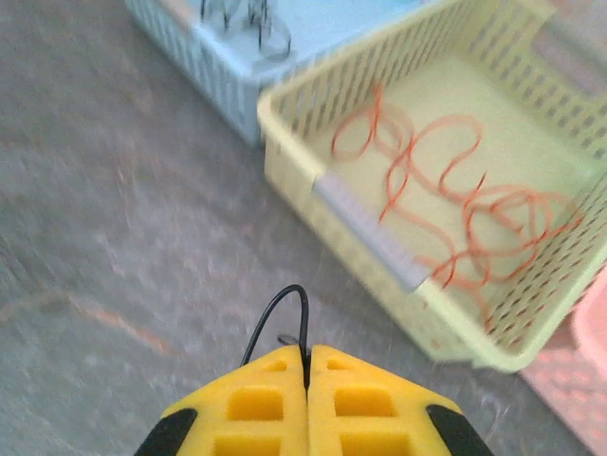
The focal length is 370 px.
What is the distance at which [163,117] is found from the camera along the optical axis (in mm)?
304

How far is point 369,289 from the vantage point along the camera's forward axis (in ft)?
0.878

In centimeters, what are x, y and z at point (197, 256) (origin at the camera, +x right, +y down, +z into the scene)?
(-7.7, 2.3, 26.1)

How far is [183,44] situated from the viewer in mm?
282

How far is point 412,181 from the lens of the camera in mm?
318

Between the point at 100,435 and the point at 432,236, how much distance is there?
0.856 ft

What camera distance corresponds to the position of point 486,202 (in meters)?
0.324

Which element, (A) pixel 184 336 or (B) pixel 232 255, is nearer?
(A) pixel 184 336

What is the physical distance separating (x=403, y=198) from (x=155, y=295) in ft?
0.670

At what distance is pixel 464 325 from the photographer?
7.34 inches

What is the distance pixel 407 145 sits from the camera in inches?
13.17

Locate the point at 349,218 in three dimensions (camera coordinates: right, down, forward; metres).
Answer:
(0.023, -0.003, 0.203)

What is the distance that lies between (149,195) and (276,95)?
12.2 cm

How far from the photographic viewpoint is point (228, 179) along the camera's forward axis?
11.47 inches

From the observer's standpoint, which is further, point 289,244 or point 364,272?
point 289,244

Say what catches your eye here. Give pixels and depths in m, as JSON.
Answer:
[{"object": "yellow basket", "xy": [285, 142], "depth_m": 0.214}]

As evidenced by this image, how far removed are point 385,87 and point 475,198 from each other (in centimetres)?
13.0
